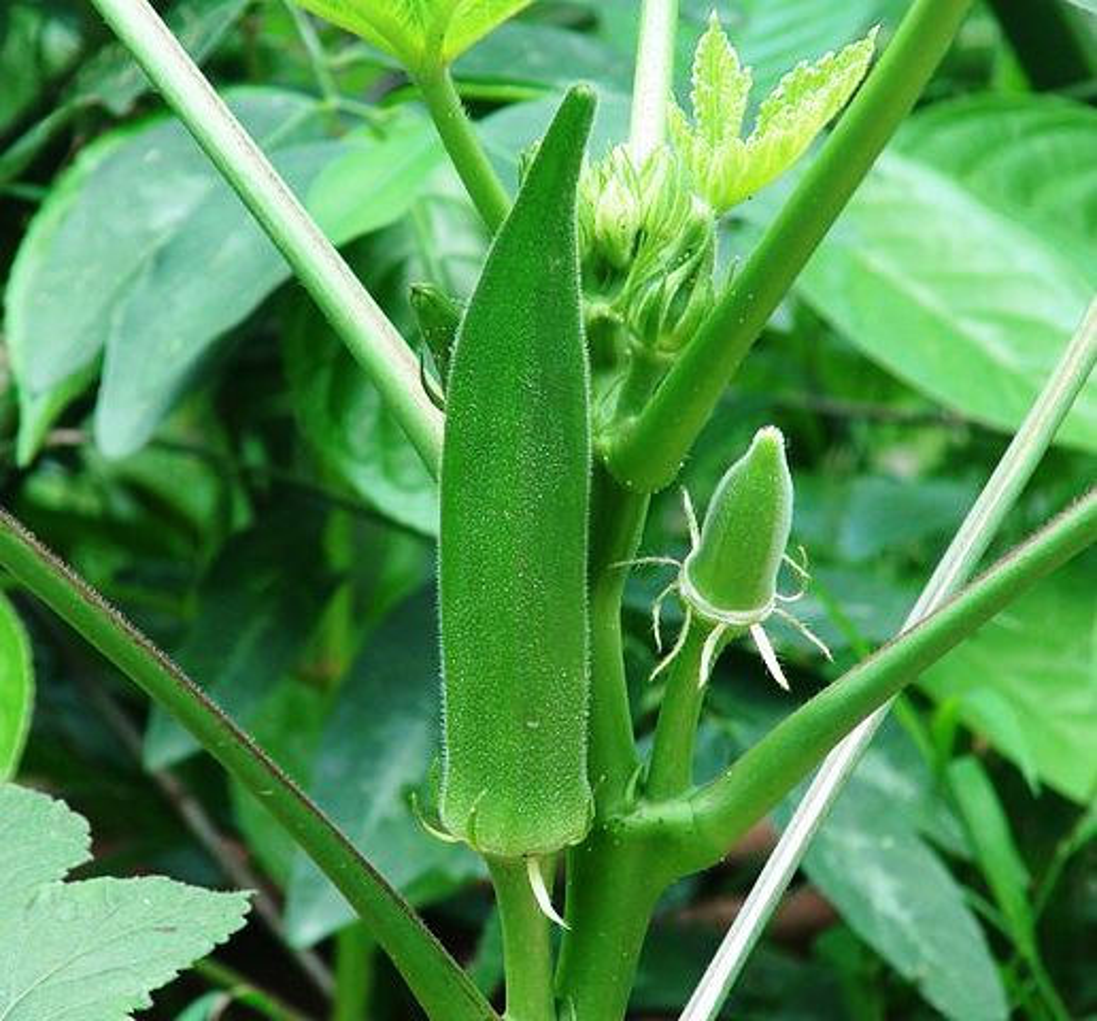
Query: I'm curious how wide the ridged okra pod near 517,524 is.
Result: 2.3 centimetres.
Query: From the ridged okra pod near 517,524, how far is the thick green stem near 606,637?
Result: 4.1 centimetres.
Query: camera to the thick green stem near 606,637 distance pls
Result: 51.1 centimetres.
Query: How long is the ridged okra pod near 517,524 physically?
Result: 12.7 centimetres.
